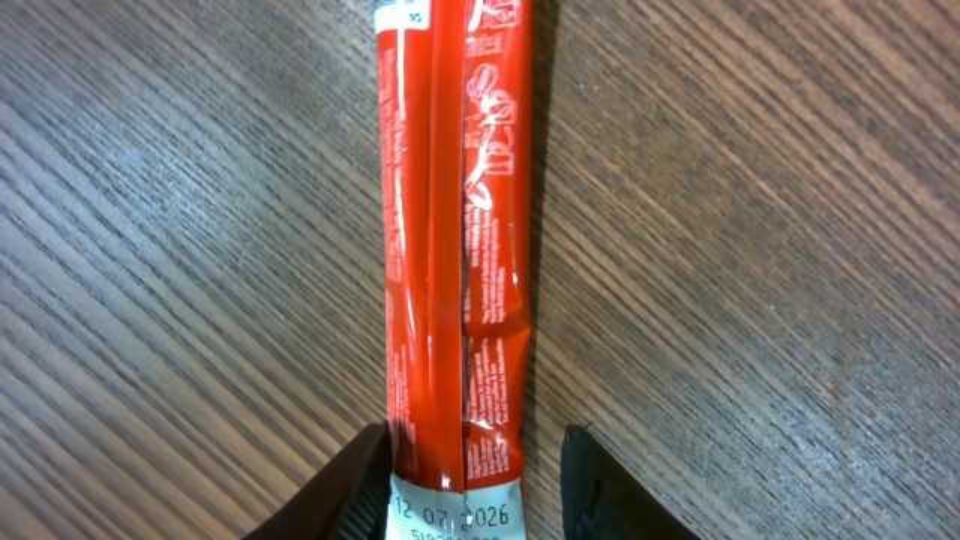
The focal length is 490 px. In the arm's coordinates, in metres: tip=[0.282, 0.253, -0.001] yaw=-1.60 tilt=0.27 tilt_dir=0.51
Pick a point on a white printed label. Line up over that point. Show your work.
White printed label: pixel (431, 515)
Going straight down, the gripper lands at: (474, 447)
Error right in the picture: about -0.008 m
Error up in the picture: about -0.012 m
Picture right, in the arm's axes = (cos(yaw), sin(yaw)) = (cos(-1.60), sin(-1.60)) = (-0.029, -1.000)
Picture up, in the arm's axes = (-sin(yaw), cos(yaw)) = (1.000, -0.029)
Move = error right * picture right + error up * picture up = -0.008 * (-0.029, -1.000) + (-0.012) * (1.000, -0.029) = (-0.012, 0.008) m
Goal = tip + move = (0.282, 0.253) + (-0.012, 0.008) = (0.270, 0.261) m
Distance to move = sqrt((-0.012)^2 + 0.008^2) = 0.014 m
Already lined up (within 0.02 m)? 0.014 < 0.02, so yes
